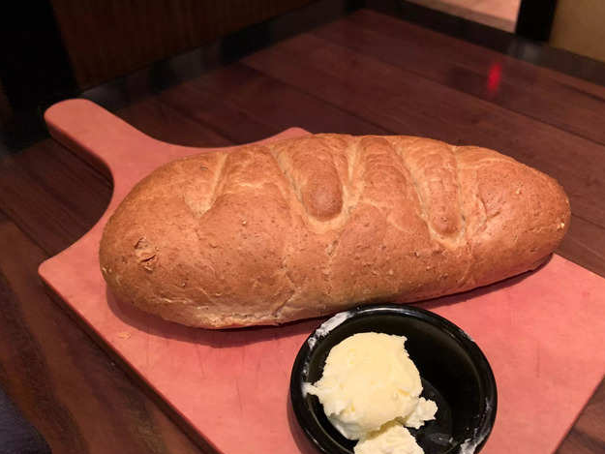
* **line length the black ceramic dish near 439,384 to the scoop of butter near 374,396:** 4.6 cm
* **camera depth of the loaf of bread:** 36.3 cm
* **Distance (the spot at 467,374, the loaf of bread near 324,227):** 8.6 cm
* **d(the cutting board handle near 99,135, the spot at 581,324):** 27.8 cm
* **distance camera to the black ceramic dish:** 35.7 cm
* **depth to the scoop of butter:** 32.3 cm
